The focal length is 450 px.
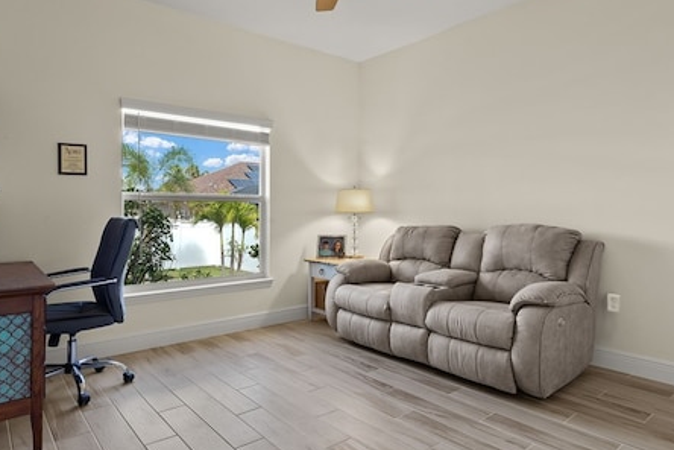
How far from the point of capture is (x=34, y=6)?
10.5 feet

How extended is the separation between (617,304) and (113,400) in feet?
10.8

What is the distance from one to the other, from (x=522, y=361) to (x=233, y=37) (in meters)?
3.55

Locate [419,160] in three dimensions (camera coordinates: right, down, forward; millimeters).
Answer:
(824, -638, 4371)

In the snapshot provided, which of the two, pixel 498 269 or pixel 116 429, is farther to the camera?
pixel 498 269

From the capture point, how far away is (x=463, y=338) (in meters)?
2.79

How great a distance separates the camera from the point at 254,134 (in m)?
4.30

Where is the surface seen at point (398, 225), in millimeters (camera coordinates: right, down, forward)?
(640, 4, 4579)

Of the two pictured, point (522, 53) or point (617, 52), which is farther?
point (522, 53)

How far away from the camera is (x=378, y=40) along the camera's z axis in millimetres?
4334

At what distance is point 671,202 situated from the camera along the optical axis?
274 centimetres

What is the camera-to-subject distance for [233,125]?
4.17m

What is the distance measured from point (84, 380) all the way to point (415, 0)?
11.7 ft

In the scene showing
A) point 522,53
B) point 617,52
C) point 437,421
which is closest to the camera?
point 437,421

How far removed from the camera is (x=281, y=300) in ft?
14.8

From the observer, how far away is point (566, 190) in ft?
10.7

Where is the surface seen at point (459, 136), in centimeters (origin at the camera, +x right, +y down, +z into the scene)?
(112, -81, 401)

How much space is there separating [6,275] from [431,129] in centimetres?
339

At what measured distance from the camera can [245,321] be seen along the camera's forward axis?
166 inches

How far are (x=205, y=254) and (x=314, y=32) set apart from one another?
2278mm

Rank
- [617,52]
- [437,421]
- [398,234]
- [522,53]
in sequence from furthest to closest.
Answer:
[398,234] > [522,53] > [617,52] > [437,421]

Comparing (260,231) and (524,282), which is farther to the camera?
(260,231)

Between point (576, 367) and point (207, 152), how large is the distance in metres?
3.36
